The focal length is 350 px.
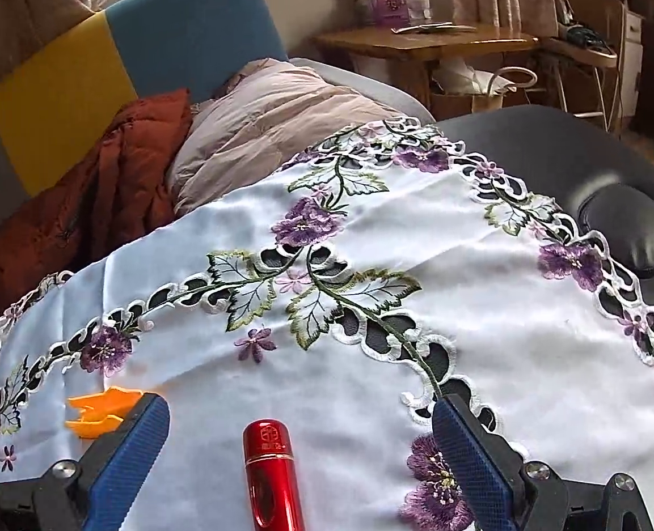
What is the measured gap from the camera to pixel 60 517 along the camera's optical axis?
0.04 meters

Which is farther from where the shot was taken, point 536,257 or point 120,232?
point 120,232

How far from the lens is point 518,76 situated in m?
0.76

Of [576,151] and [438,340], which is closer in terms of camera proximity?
[438,340]

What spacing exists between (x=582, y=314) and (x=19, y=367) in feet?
1.69

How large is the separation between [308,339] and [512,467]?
0.563ft

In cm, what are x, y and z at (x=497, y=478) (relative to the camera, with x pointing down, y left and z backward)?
(5.0, -4.3, -6.5)

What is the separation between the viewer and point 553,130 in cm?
37.6

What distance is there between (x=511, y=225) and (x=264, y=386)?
0.23 m

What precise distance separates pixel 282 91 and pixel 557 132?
41.1 centimetres

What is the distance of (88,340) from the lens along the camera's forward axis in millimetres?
262

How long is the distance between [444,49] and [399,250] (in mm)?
664

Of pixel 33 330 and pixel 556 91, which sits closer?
pixel 33 330

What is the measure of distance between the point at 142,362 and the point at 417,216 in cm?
25.6

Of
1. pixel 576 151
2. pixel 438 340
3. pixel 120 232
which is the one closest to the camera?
pixel 438 340

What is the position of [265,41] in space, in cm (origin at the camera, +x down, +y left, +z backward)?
(-56.4, 14.0, -72.9)

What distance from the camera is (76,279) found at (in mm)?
331

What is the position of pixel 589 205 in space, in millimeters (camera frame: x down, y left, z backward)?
(-65, -260, -270)

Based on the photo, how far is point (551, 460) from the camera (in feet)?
0.46

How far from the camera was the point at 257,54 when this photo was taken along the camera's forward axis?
29.07 inches

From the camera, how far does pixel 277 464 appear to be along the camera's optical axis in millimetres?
154

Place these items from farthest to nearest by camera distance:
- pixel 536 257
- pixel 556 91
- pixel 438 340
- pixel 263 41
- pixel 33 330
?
pixel 556 91 → pixel 263 41 → pixel 33 330 → pixel 536 257 → pixel 438 340

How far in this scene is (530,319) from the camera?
20.4 centimetres
